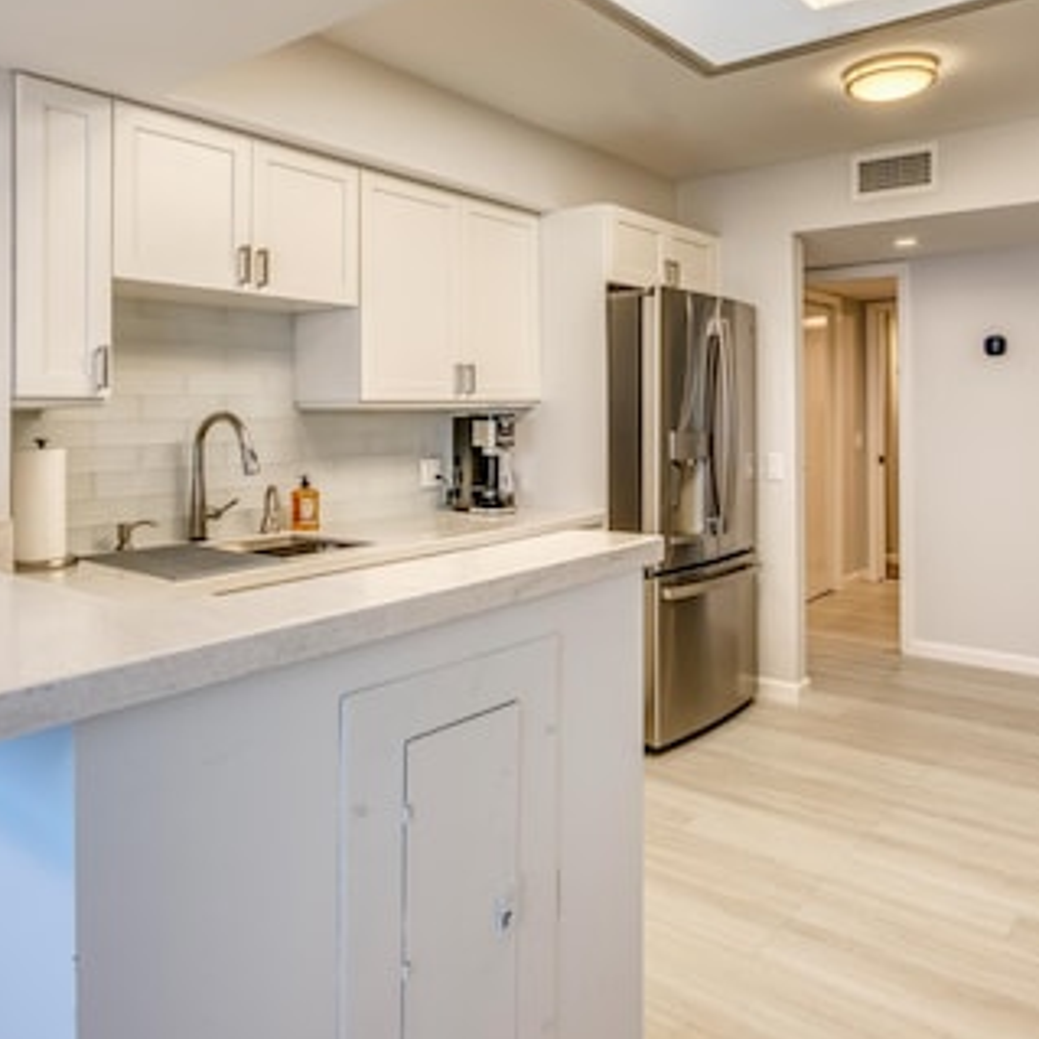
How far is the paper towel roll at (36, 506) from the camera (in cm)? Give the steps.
Edge pixels: (39, 443), (39, 569)
Actual size ≈ 33.3 cm
Size in the image = 569 − 443 = 126 px
Focal length ≈ 910 px
Distance = focal length × actual size / size in the image = 910 × 33.3 / 126 = 240.5 cm
